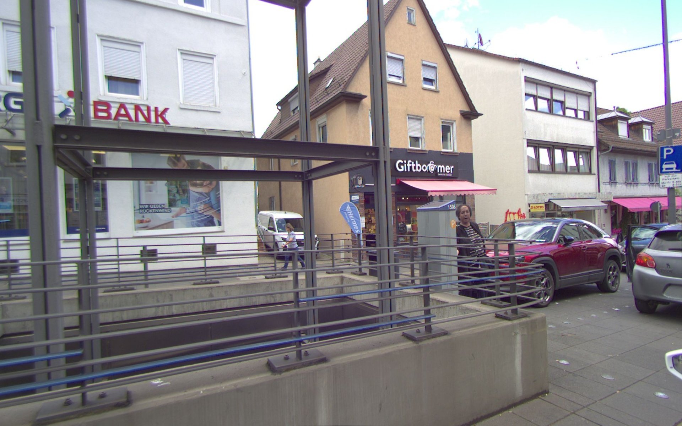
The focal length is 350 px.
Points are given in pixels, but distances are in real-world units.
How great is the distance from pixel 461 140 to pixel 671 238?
1231 cm

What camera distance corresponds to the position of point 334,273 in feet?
34.0

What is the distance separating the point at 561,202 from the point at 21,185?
21.3 metres

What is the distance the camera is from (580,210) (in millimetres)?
24039

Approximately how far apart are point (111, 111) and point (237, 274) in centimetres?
530

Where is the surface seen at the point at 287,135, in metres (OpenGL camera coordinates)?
(-0.43, 0.59, -2.67)

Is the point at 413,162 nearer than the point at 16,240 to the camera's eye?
No

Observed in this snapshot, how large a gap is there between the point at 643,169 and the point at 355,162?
33.5 m

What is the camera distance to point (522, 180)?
19785 millimetres

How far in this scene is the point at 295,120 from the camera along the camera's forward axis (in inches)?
177

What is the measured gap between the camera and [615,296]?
663 cm

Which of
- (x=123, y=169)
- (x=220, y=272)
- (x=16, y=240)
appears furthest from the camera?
(x=220, y=272)

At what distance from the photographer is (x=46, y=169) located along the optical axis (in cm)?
200

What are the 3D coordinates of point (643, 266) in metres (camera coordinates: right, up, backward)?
(4.75, -0.77, -5.54)

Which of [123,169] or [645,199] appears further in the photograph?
[645,199]

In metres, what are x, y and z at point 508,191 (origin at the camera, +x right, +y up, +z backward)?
(9.66, 1.33, -20.50)

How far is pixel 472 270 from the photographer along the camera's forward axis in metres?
4.95

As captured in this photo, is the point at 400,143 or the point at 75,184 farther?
the point at 400,143

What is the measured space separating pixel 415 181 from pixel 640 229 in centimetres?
920

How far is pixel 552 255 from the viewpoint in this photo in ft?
21.1

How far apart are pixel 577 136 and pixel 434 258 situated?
24.0 meters

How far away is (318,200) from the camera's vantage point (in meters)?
16.0

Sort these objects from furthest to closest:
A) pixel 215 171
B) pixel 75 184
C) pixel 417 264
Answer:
pixel 417 264 → pixel 215 171 → pixel 75 184
